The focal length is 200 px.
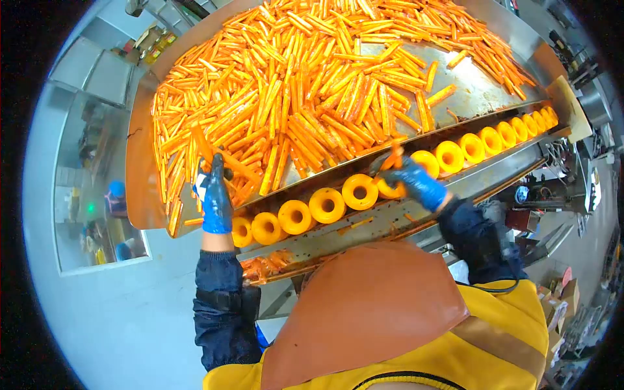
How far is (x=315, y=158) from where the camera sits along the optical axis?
1.431ft

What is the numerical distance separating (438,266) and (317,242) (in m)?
0.480

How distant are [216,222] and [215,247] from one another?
45 mm

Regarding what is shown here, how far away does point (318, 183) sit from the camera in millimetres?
642

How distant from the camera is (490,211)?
3.534ft

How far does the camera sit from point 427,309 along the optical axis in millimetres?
180

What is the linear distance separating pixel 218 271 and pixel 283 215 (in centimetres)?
23.7

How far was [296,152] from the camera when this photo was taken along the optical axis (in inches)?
17.60

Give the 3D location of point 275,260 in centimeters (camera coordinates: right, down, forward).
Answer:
(-18.7, 21.5, 66.6)

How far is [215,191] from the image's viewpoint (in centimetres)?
30.1

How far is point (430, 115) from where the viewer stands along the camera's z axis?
410 mm

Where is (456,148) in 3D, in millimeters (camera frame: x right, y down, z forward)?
(334, -133, 438)

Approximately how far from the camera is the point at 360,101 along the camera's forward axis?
0.411 meters

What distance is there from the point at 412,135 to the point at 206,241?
1.595 ft

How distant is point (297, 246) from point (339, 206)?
0.896 feet

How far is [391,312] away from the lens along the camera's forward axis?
19.4cm

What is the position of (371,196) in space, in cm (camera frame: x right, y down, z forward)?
(10.2, -0.8, 47.8)
